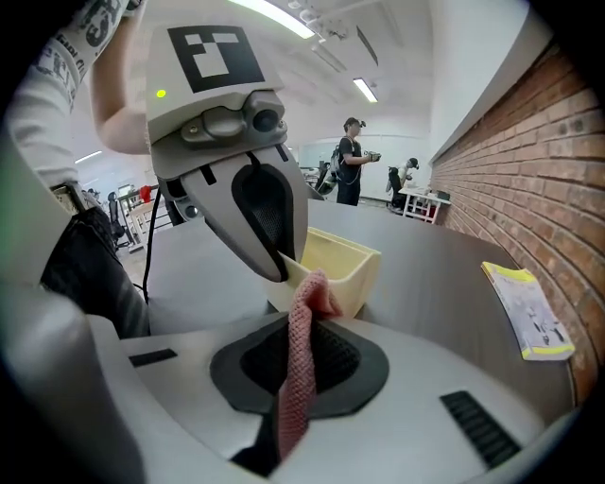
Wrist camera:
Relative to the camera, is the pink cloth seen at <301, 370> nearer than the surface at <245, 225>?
yes
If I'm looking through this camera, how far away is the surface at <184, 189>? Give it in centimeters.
about 8.5 centimeters
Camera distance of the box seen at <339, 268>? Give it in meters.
about 0.187 meters
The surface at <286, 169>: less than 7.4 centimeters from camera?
no
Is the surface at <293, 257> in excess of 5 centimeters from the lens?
yes
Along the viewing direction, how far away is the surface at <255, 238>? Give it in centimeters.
about 10.7 centimeters
